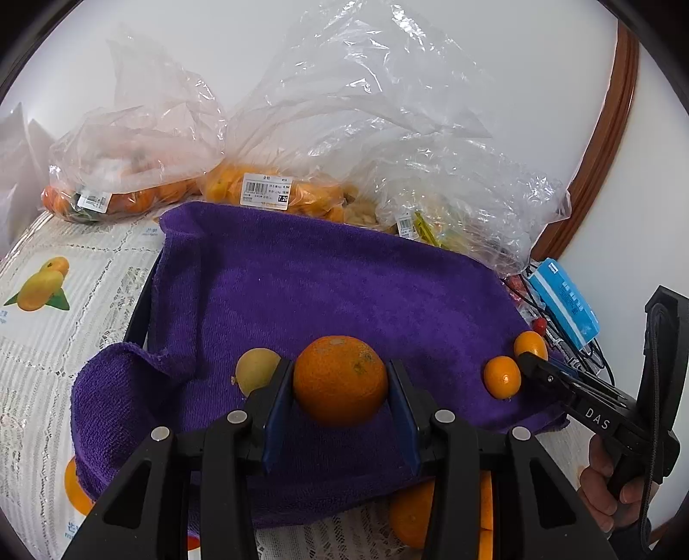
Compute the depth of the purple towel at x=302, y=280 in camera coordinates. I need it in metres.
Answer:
0.210 m.
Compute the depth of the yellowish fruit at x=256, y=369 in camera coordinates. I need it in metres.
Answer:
0.117 m.
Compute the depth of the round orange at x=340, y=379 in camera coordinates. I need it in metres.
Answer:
0.097 m.
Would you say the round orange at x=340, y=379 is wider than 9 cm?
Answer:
No.
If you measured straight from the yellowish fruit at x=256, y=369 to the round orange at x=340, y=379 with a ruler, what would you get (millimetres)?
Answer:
44 mm.
